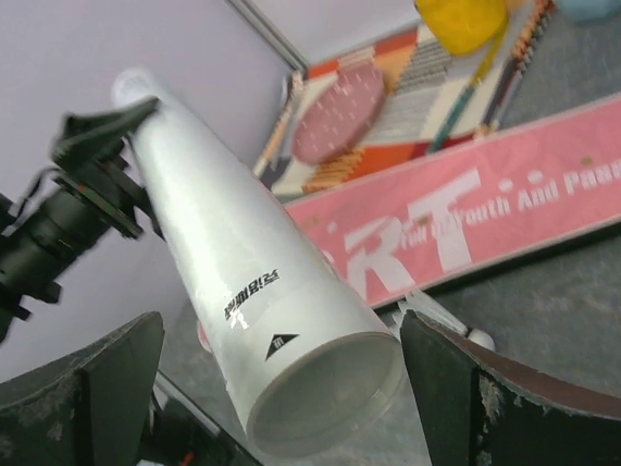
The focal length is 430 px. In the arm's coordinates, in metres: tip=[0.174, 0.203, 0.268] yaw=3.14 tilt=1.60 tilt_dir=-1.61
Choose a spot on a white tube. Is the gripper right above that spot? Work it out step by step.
White tube: pixel (312, 365)
Going straight down, the gripper lands at: (281, 321)
Error right in the picture ≈ 0.000 m
Error up in the picture ≈ -0.011 m
Picture right, in the arm's axes = (cos(yaw), sin(yaw)) = (cos(3.14), sin(3.14)) = (-1.000, 0.002)
Picture up, in the arm's axes = (-sin(yaw), cos(yaw)) = (-0.002, -1.000)
Move = error right × picture right + error up × picture up = 0.000 × (-1.000, 0.002) + (-0.011) × (-0.002, -1.000) = (0.000, 0.011) m
New position = tip + move = (0.174, 0.203) + (0.000, 0.011) = (0.174, 0.214) m
Length of the move = √(0.000² + 0.011²) = 0.011 m
Lined up (within 0.02 m)? 0.011 < 0.02, so yes
